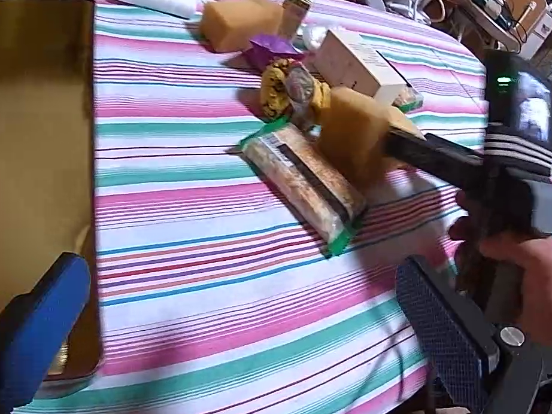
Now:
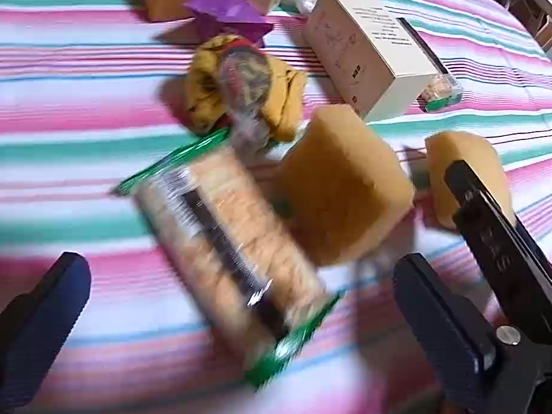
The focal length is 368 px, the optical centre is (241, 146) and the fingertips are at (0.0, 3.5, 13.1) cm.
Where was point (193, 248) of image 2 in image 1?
[290, 174]
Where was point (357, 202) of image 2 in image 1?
[375, 146]
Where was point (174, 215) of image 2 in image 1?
[275, 157]
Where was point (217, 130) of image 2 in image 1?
[282, 117]
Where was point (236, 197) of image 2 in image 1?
[305, 149]
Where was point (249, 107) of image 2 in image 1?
[304, 101]
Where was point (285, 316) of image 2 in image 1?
[346, 210]
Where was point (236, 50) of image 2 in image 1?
[295, 67]
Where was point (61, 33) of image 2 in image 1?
[155, 55]
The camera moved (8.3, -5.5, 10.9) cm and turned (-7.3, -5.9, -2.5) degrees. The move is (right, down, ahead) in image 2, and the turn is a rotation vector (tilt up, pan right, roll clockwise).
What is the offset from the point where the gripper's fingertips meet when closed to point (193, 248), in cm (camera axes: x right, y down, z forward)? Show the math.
Match in image 1: (290, 174)
Lens distortion: small
Without the rotation = (290, 174) rotated by (7.3, 5.9, 2.5) degrees = (329, 130)
Disparity in x = 329 − 193 = 136 px
Pixels from centre = 329 − 241 = 88 px
Depth = (focal length × move right − pixels from centre × move ahead) / disparity = (368 × 8.3 − 88 × 10.9) / 136 = (3054.4 − 959.2) / 136 = 2095.2 / 136 = 15.4 cm
Right of the camera ≈ -2.1 cm
Down from the camera ≈ 4.4 cm
Offset = (right, down, depth) − fingertips = (-2.1, 4.4, 15.4) − (0.0, 3.5, 13.1) = (-2.1, 0.9, 2.3) cm
Between the fingers? no
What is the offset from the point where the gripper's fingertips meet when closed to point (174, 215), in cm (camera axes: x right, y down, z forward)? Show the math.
Match in image 1: (275, 157)
Lens distortion: small
Without the rotation = (275, 157) rotated by (7.3, 5.9, 2.5) degrees = (314, 112)
Disparity in x = 314 − 174 = 140 px
Pixels from centre = 314 − 241 = 73 px
Depth = (focal length × move right − pixels from centre × move ahead) / disparity = (368 × 8.3 − 73 × 10.9) / 140 = (3054.4 − 795.7) / 140 = 2258.7 / 140 = 16.1 cm
Right of the camera = (x − centre x) × depth / focal length = (174 − 241) × 16.1 / 368 = -2.9 cm
Down from the camera = (y − centre y) × depth / focal length = (215 − 146) × 16.1 / 368 = 3.0 cm
Offset = (right, down, depth) − fingertips = (-2.9, 3.0, 16.1) − (0.0, 3.5, 13.1) = (-2.9, -0.5, 3.0) cm
Between the fingers? no
